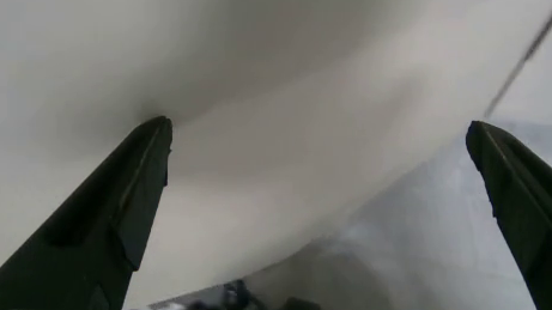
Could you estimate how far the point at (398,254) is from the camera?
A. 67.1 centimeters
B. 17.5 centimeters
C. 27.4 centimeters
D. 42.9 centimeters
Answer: A
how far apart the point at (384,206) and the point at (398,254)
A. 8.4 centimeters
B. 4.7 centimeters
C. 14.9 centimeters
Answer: A
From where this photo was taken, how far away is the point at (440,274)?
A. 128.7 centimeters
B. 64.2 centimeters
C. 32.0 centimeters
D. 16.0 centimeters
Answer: B
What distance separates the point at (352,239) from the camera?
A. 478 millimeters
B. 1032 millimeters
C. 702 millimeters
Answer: C
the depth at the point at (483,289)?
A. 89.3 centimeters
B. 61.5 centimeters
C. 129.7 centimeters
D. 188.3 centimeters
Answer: B
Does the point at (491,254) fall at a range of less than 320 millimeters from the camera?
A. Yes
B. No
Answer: B
